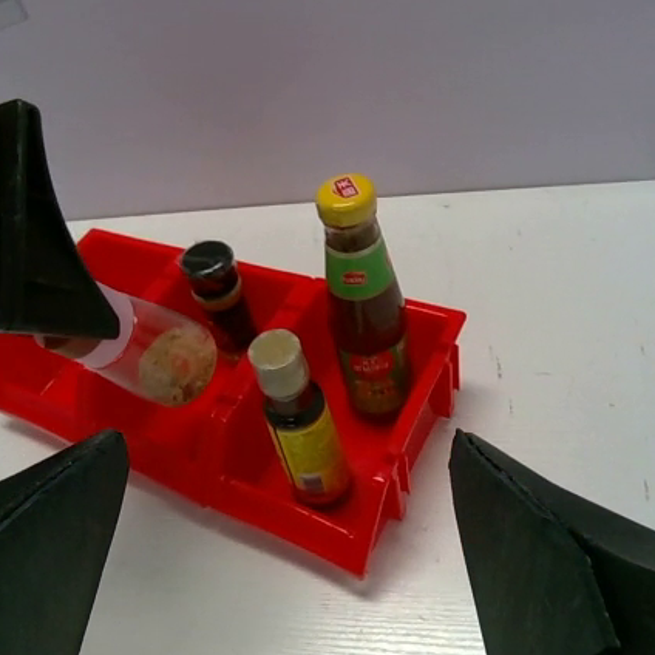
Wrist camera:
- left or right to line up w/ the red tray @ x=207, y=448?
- The red tray? left.
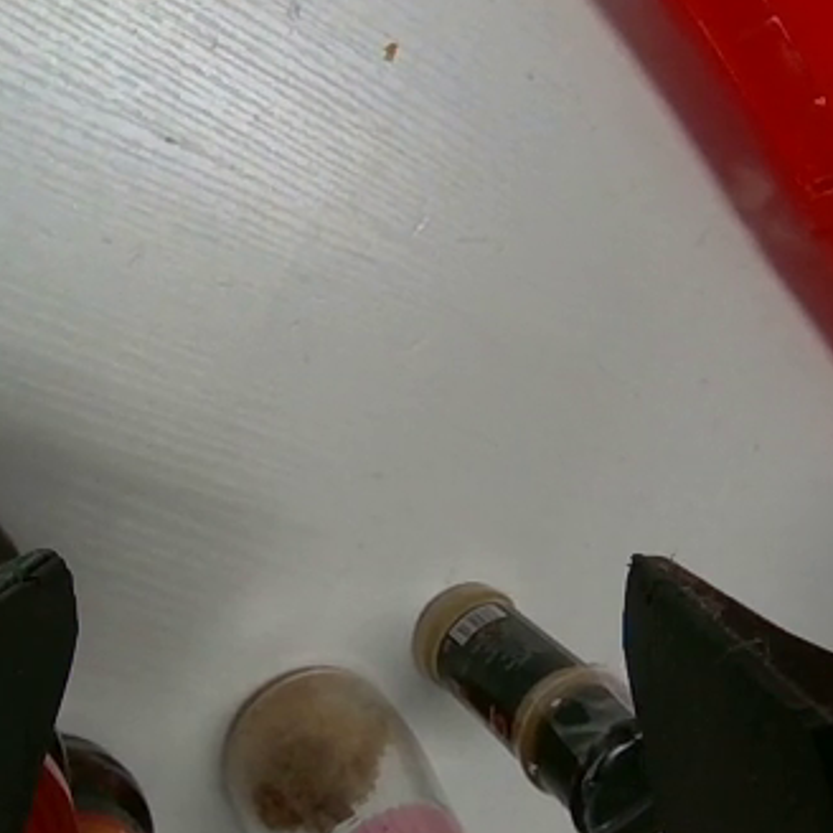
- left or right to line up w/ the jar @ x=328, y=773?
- The jar @ x=328, y=773? left.
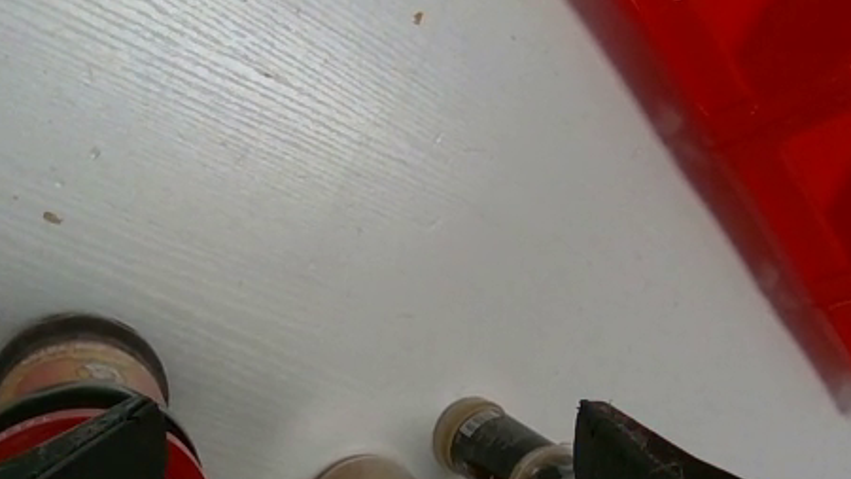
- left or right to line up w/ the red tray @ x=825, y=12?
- The red tray? right.
